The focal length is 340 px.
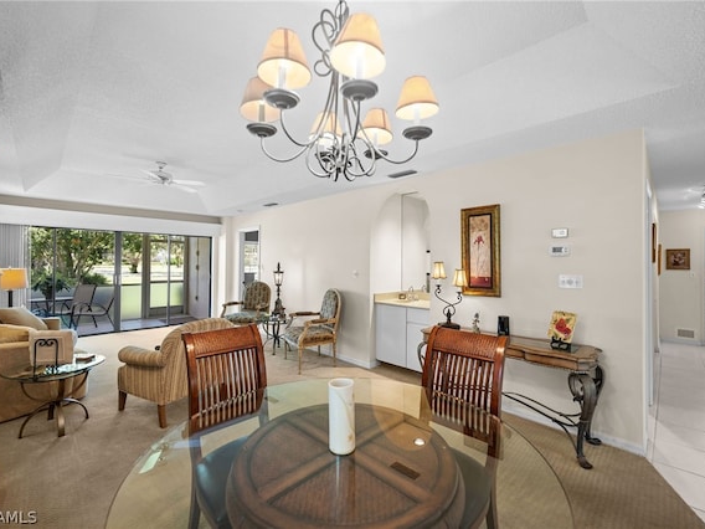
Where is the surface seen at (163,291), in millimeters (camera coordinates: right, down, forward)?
(-4204, 592, 7445)

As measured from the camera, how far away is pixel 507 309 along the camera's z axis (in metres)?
3.31

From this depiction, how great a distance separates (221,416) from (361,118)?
2467 millimetres

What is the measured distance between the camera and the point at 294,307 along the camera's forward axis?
19.5ft

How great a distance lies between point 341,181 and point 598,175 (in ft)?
9.11

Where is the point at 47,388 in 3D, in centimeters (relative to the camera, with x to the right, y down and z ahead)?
(-285, 115, 312)

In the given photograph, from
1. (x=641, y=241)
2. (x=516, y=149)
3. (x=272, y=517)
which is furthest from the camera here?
(x=516, y=149)

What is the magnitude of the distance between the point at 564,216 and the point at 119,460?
3998mm

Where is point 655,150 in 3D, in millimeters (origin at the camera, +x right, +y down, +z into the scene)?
(2730, -1023, 3117)

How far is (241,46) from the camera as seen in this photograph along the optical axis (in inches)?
78.5

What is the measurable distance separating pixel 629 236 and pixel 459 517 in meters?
2.60

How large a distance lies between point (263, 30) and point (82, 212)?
6027 mm

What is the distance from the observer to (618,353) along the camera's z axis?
8.86 feet

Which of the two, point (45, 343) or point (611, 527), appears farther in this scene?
point (45, 343)

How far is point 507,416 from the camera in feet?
10.5

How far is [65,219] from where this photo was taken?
19.2 ft

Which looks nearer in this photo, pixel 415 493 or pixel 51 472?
pixel 415 493

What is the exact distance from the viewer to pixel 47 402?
287 cm

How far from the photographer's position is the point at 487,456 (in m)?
1.53

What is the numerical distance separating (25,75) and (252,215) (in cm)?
495

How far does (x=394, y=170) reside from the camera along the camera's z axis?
395cm

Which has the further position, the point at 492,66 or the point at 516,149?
the point at 516,149

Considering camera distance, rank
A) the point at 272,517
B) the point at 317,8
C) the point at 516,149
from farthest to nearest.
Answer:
the point at 516,149 → the point at 317,8 → the point at 272,517
